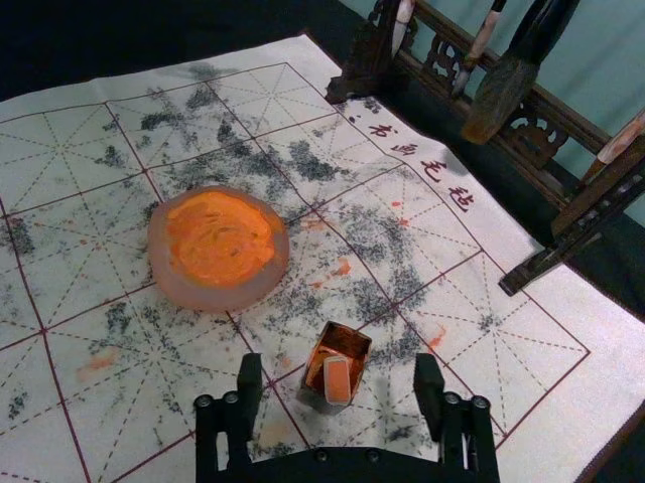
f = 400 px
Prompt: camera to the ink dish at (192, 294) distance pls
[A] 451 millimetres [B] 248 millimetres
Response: B

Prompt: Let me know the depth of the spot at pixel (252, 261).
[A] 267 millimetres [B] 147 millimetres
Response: A

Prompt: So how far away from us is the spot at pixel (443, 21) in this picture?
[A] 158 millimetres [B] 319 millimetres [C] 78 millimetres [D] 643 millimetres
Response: B

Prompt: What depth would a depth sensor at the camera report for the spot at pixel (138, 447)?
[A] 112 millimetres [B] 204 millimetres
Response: B

